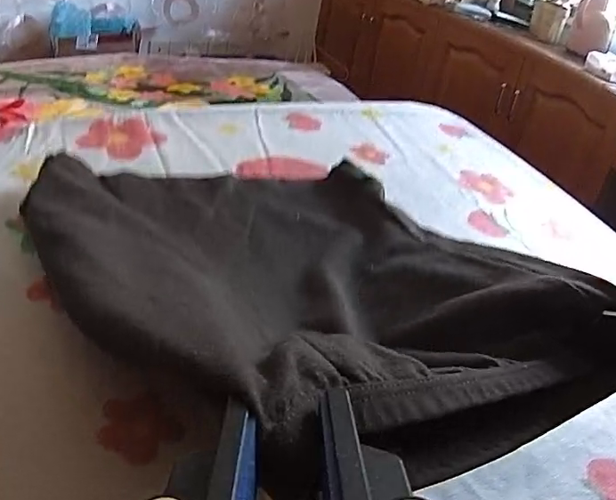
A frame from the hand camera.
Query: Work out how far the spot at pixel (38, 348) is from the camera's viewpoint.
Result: 8.7 in
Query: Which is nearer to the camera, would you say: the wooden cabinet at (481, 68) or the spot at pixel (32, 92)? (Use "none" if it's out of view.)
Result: the spot at pixel (32, 92)
